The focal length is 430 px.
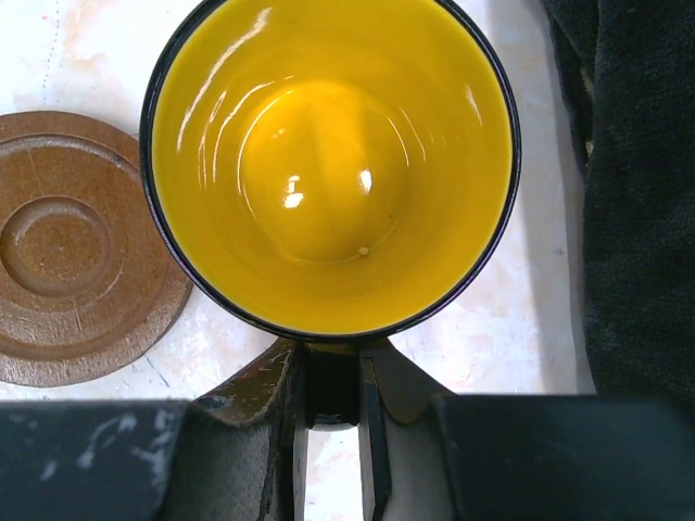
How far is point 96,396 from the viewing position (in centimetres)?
17.9

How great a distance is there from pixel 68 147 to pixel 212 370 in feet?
0.357

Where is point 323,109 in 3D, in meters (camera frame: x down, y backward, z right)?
(-0.048, -0.131, -0.008)

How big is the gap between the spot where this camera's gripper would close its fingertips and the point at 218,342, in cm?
6.7

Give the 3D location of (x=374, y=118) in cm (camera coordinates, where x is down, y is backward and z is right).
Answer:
(-4.5, -13.3, 0.8)

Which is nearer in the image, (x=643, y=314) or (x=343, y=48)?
(x=343, y=48)

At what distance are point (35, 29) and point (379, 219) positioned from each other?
168mm

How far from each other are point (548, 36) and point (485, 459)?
24.6 centimetres

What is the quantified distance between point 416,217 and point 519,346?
120 millimetres

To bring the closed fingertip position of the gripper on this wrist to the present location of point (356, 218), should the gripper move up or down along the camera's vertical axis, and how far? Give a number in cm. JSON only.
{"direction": "up", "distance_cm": 3.5}

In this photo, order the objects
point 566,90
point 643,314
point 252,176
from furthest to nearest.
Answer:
1. point 566,90
2. point 643,314
3. point 252,176

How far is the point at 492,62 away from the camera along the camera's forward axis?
3.98 inches

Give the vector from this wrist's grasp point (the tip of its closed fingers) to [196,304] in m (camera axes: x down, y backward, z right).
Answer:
(-0.002, -0.037, -0.063)

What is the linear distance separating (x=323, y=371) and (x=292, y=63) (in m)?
0.087

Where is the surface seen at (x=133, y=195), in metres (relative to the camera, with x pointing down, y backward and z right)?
(-0.028, -0.173, -0.088)

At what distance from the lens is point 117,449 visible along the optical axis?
1.24 inches

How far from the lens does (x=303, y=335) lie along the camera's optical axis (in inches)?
4.03

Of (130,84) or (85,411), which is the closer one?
(85,411)

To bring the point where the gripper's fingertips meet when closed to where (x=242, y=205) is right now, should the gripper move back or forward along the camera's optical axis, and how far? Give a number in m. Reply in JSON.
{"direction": "back", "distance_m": 0.019}

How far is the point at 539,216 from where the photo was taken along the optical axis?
0.707 ft

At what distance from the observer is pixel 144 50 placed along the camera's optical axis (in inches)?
7.20

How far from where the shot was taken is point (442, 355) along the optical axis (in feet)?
0.675

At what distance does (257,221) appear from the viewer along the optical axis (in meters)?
0.133

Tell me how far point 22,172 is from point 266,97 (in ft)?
0.367

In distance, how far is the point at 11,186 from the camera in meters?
0.165

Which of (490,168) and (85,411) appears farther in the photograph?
(490,168)

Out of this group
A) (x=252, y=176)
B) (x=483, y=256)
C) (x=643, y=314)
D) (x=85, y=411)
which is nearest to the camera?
(x=85, y=411)
